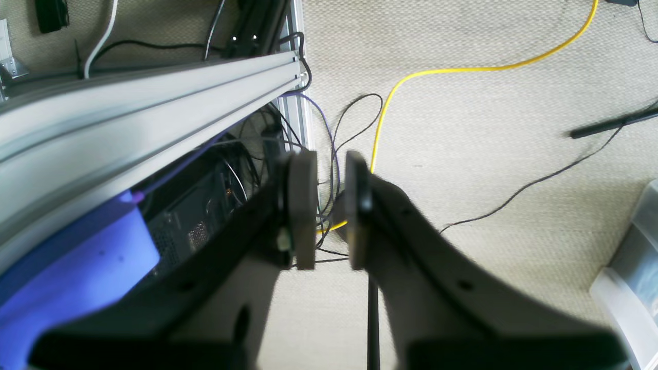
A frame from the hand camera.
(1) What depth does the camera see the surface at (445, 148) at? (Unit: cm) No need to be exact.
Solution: 63
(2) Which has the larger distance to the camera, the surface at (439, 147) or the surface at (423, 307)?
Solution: surface at (439, 147)
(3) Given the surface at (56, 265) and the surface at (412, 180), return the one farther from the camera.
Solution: surface at (412, 180)
